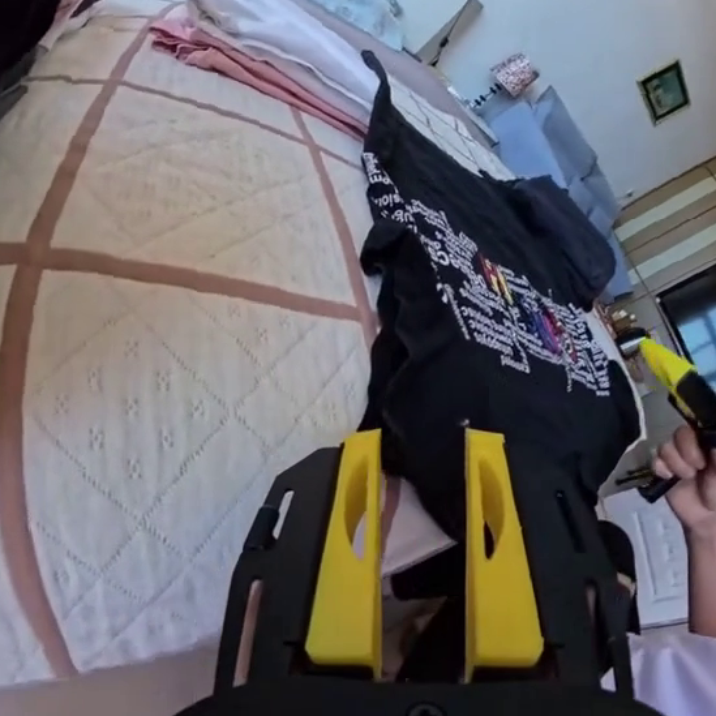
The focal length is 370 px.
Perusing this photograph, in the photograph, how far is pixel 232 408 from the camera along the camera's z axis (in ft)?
0.478

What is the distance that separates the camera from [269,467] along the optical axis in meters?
0.146

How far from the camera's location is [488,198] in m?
0.574

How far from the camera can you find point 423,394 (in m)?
0.220

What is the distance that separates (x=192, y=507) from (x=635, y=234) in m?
4.310

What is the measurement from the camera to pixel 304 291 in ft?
0.660

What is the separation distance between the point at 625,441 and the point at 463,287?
49.6 centimetres

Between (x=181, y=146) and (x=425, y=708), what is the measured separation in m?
0.276

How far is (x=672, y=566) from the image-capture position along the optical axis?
4.320 ft

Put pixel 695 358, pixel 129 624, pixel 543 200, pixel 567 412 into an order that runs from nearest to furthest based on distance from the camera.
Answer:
1. pixel 129 624
2. pixel 567 412
3. pixel 543 200
4. pixel 695 358

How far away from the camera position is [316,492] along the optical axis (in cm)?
9.3

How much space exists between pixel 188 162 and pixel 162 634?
237mm

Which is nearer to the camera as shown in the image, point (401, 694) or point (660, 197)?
point (401, 694)

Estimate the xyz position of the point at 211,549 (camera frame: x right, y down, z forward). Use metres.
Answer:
(-0.057, 0.067, 0.118)

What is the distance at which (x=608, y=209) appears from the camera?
107.29 inches

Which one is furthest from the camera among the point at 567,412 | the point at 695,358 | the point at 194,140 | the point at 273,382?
the point at 695,358

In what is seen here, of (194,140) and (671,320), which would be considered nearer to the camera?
(194,140)

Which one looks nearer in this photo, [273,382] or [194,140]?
[273,382]

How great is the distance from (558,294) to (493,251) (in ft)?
0.759

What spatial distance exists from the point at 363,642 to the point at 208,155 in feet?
0.850

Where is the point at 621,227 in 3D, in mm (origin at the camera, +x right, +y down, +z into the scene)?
(2648, -1522, 3141)

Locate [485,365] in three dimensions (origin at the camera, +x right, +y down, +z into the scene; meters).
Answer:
(0.102, 0.004, 0.283)

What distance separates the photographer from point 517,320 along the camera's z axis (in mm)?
389
